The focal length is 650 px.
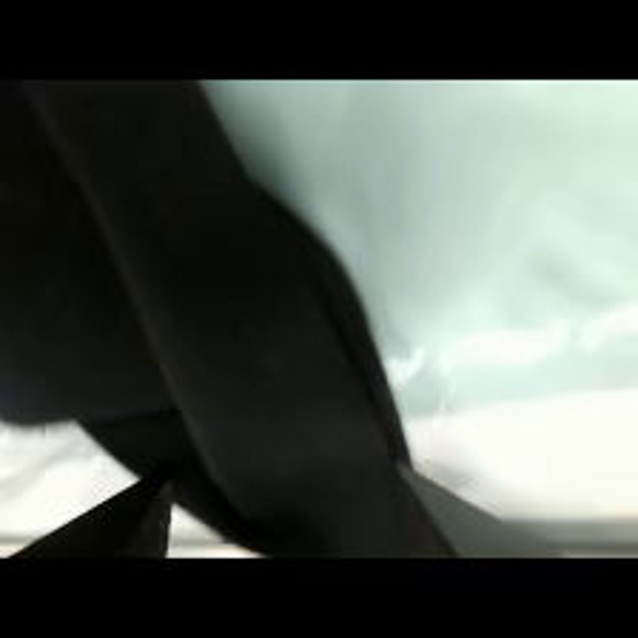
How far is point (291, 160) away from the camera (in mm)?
160

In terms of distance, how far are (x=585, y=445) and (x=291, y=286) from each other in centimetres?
10.0

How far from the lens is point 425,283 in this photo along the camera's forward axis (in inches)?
6.77

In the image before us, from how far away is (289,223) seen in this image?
17.2cm

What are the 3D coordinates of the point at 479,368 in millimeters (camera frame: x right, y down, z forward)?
(58, 4, 187)

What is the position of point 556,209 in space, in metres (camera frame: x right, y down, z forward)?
(0.062, -0.032, 0.146)

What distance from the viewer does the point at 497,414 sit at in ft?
0.648

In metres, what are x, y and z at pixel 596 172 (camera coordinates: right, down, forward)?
(0.067, -0.038, 0.138)

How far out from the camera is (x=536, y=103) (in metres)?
0.133

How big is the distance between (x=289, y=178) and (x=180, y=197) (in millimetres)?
30

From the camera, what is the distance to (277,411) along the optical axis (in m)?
0.206

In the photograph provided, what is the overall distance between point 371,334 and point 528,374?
45mm

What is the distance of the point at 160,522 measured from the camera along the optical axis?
177 millimetres

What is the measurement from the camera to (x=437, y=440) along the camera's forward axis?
215 millimetres

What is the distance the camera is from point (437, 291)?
173 millimetres

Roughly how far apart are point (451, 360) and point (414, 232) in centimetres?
4.4

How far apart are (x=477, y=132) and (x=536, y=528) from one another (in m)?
0.149

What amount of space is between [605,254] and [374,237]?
5.4 centimetres
